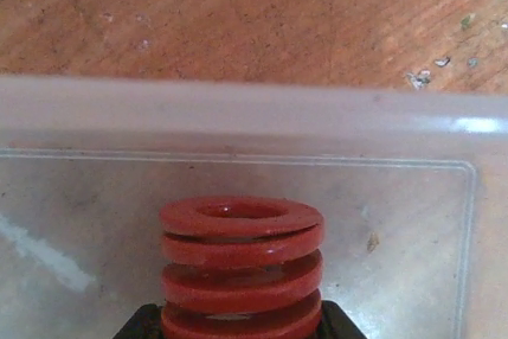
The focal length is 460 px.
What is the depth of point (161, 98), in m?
0.098
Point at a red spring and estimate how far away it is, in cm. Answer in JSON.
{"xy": [243, 276], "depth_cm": 7.5}
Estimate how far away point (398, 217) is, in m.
0.107
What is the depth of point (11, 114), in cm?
9.6
